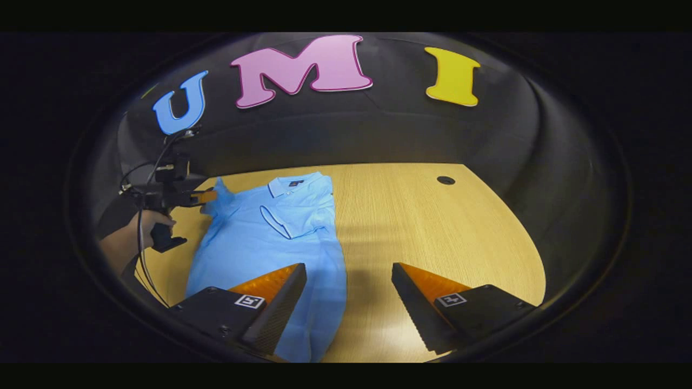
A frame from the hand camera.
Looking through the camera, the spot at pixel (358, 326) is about 17.1 cm away.
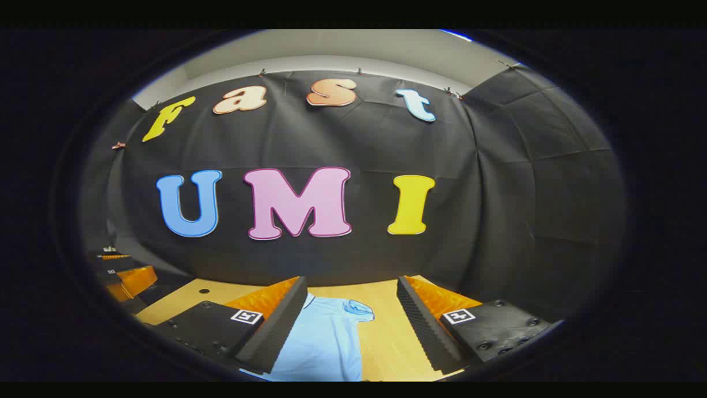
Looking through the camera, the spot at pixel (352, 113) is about 58.8 cm away.
